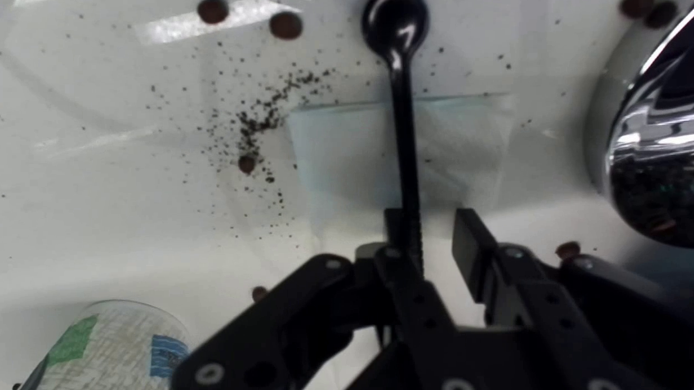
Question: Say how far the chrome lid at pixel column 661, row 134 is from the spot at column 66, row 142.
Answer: Approximately 215 mm.

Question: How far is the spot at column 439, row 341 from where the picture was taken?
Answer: Approximately 82 mm.

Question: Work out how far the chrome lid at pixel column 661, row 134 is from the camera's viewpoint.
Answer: Approximately 138 mm.

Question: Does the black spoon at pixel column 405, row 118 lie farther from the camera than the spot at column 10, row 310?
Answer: No.

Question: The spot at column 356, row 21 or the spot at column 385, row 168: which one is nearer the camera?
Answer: The spot at column 356, row 21.

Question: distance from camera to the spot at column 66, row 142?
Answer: Approximately 157 mm.

